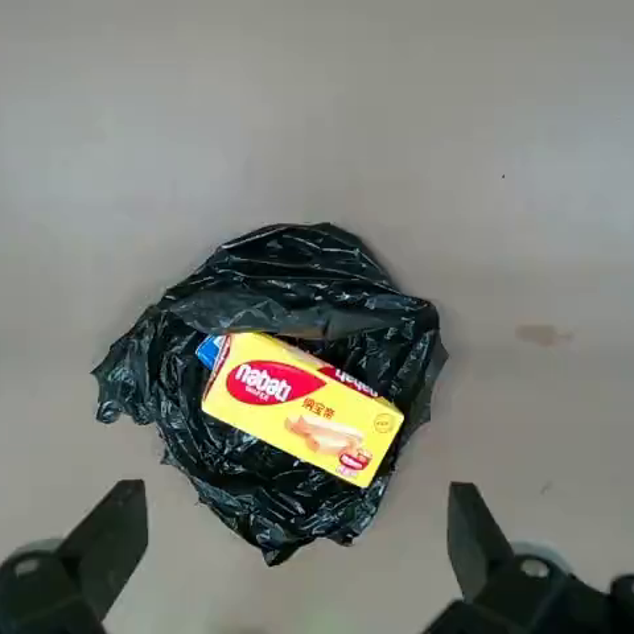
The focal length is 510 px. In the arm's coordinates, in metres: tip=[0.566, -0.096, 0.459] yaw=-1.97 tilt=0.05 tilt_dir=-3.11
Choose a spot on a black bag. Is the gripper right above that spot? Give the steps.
Black bag: at (308, 284)
Where the gripper would land: (317, 317)
Offset right in the image ≈ -0.011 m
Offset up in the image ≈ 0.024 m
Image right, in the arm's axes = (cos(yaw), sin(yaw)) = (cos(-1.97), sin(-1.97)) = (-0.389, -0.921)
Image up, in the arm's axes = (-sin(yaw), cos(yaw)) = (0.921, -0.389)
Move = offset right × image right + offset up × image up = -0.011 × (-0.389, -0.921) + 0.024 × (0.921, -0.389) = (0.026, 0.001) m
Target = tip + move = (0.566, -0.096) + (0.026, 0.001) = (0.592, -0.095) m
Distance to move = √(0.026² + 0.001²) = 0.026 m
Lined up (within 0.02 m)? 0.026 ≥ 0.02, so no
